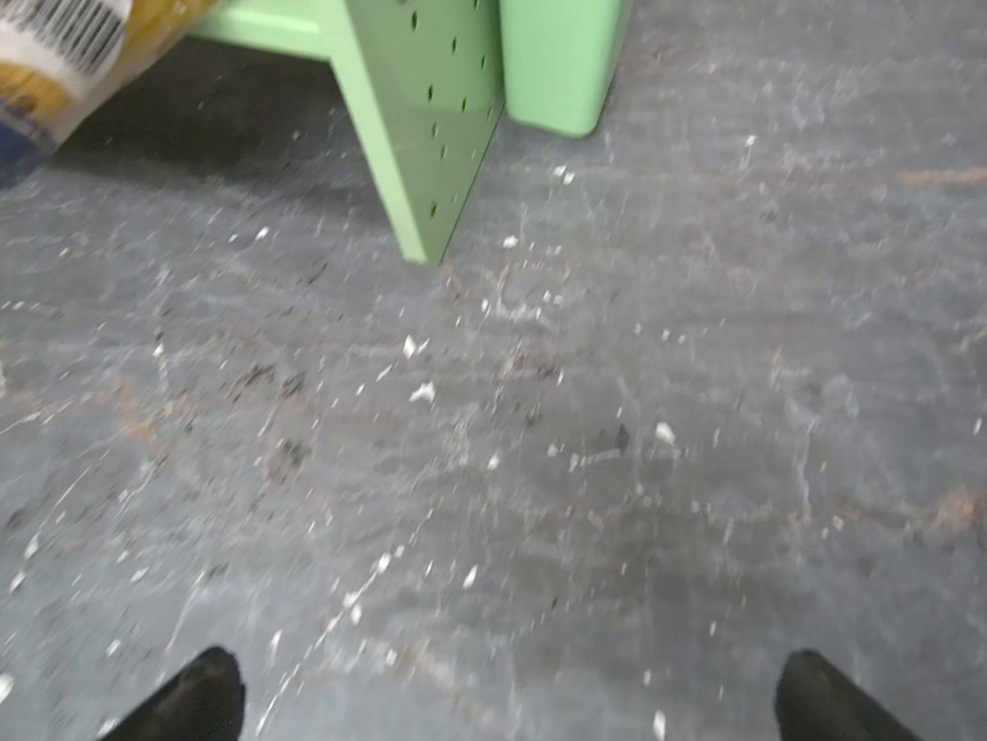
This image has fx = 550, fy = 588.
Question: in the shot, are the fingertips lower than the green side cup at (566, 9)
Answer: Yes.

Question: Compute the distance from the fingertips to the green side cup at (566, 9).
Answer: 0.251m.

